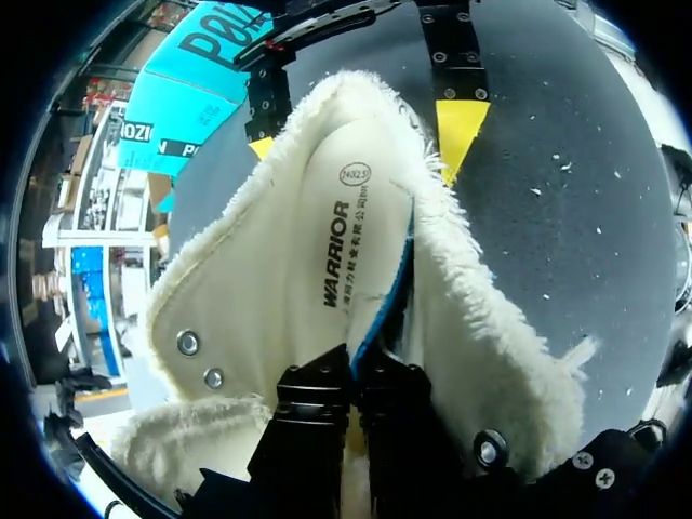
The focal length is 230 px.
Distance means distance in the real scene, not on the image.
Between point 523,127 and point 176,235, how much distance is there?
480mm

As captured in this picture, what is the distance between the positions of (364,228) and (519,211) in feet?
0.25

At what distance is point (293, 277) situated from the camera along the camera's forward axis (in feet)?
0.34

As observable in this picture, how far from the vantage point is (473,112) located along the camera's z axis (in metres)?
0.07

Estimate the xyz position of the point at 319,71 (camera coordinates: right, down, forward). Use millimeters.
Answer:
(-29, -171, 146)

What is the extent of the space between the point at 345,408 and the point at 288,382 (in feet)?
0.07

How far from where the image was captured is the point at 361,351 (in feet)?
0.29

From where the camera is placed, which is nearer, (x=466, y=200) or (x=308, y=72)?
(x=466, y=200)

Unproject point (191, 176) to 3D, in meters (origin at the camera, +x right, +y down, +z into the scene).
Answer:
(-0.268, -0.149, 0.291)

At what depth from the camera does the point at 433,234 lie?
0.08 meters

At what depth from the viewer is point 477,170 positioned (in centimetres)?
9.3

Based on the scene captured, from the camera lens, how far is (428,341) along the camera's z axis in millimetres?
77

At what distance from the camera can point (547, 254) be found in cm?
7.7

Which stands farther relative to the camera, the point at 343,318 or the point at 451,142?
the point at 343,318

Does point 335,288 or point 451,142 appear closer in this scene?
point 451,142

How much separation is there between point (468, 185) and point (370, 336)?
0.277 feet

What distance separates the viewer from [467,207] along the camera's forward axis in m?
0.10

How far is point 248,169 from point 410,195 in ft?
0.57

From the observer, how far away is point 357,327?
9.8 centimetres

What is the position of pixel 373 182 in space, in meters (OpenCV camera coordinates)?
(0.009, -0.038, 0.100)

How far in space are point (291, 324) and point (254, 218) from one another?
51 millimetres
